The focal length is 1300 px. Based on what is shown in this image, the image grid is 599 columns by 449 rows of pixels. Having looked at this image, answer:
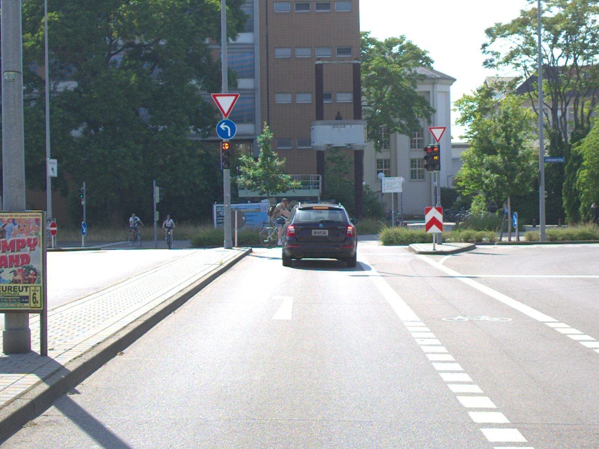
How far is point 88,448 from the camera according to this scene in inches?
316

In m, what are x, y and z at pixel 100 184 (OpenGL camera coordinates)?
(-11.66, 2.34, -76.36)

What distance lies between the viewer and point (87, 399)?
9.86 metres

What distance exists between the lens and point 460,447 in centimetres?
815

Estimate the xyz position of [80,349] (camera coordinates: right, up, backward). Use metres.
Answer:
(-2.02, -1.15, -12.04)

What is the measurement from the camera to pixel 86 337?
42.8 feet

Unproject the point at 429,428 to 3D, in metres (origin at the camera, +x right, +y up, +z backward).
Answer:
(0.88, -1.37, -8.81)

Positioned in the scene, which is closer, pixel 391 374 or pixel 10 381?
pixel 10 381

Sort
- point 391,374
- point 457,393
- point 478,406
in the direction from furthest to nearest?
point 391,374 > point 457,393 > point 478,406

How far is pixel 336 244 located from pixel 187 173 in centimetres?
4927

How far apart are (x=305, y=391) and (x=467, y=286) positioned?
43.0 ft

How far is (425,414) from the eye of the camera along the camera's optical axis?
937 centimetres

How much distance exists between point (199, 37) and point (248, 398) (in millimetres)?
69860

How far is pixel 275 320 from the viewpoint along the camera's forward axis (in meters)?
16.5

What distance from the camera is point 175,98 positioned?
258ft

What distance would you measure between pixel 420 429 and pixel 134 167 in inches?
2671

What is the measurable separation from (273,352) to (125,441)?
15.7 ft

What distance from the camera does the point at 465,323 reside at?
1630 cm

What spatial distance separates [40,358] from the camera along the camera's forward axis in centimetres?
1132

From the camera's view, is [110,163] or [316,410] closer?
[316,410]

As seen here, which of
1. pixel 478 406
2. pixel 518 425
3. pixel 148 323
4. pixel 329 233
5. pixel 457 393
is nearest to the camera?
pixel 518 425

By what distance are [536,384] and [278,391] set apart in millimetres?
2256

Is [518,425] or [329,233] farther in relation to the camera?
[329,233]
